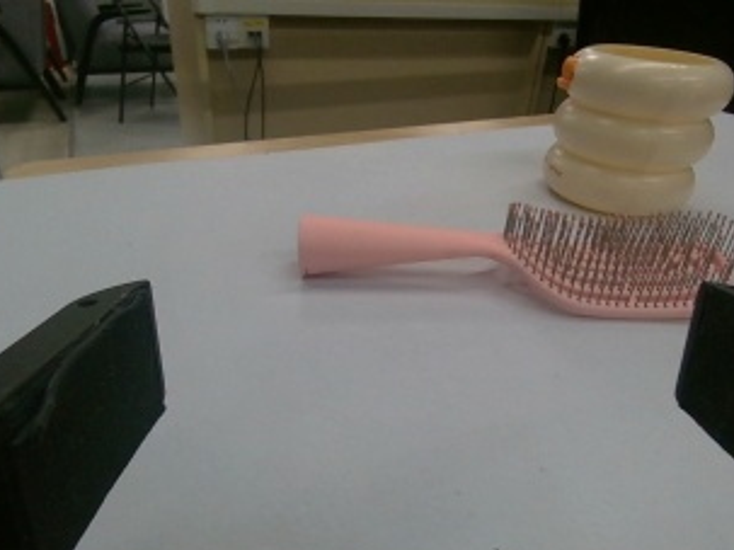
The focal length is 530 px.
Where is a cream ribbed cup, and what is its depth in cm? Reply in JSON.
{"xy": [635, 127], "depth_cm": 33.2}
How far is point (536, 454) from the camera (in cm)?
18.5
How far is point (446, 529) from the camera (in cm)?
15.9
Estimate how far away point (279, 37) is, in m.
1.478
